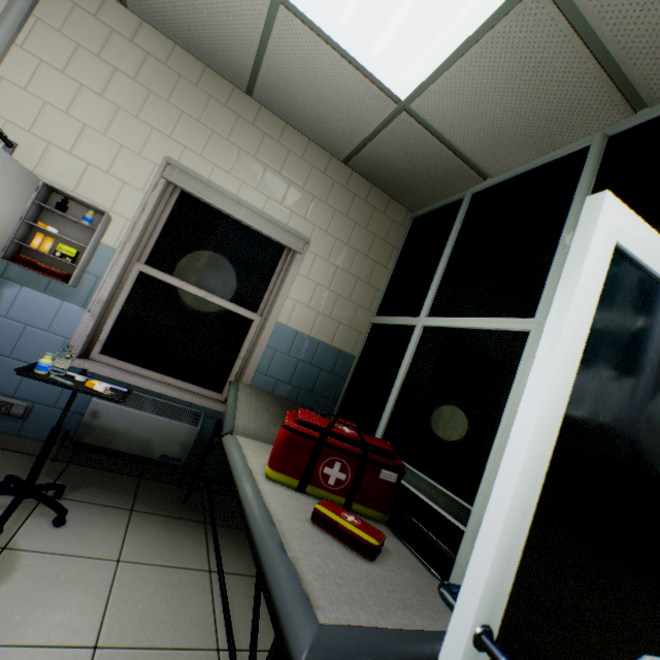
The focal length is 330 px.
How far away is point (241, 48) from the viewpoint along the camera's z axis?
2.43m

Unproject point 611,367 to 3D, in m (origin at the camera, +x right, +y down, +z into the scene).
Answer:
(0.70, 0.09, 0.82)

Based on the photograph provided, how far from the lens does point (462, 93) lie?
82.6 inches

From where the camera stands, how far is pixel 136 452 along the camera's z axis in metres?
2.54

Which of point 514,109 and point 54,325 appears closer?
point 514,109

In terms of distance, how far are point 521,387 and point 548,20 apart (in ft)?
5.92

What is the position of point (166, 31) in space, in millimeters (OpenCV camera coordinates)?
(-1259, -2299, 2541)

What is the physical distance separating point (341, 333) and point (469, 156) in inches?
73.2

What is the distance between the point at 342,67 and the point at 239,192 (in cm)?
123

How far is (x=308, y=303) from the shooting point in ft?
10.5

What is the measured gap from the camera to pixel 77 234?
2.43m

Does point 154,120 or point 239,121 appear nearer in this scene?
point 154,120

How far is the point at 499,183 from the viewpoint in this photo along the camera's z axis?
103 inches

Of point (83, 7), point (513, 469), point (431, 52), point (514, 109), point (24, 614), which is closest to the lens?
point (513, 469)

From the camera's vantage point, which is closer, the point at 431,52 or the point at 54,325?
the point at 431,52

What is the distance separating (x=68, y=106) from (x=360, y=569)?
11.1 feet

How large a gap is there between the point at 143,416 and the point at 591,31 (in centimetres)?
354

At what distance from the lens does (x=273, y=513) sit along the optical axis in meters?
1.34

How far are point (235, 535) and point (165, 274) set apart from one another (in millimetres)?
2115

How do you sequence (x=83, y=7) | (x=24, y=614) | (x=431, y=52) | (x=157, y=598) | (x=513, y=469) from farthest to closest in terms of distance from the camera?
(x=83, y=7) → (x=431, y=52) → (x=157, y=598) → (x=24, y=614) → (x=513, y=469)

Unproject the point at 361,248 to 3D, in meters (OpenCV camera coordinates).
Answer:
(0.32, -0.84, 3.40)

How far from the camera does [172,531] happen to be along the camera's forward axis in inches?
85.2

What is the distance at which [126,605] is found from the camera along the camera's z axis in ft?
5.00
